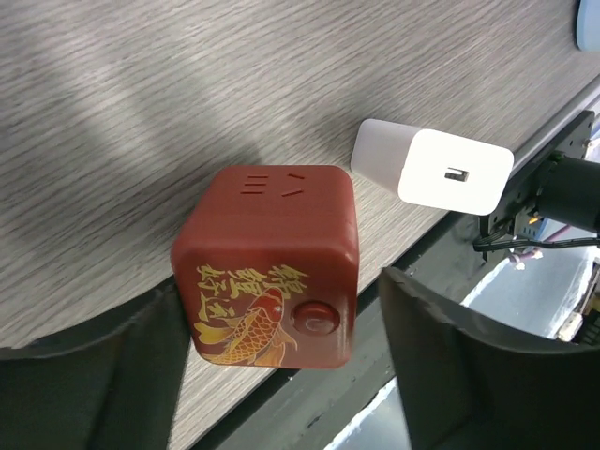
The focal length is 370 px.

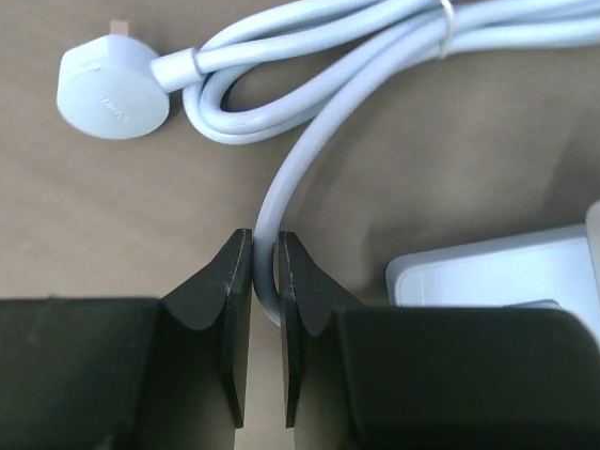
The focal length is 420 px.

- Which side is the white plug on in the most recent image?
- left
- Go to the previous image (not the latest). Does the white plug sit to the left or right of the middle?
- right
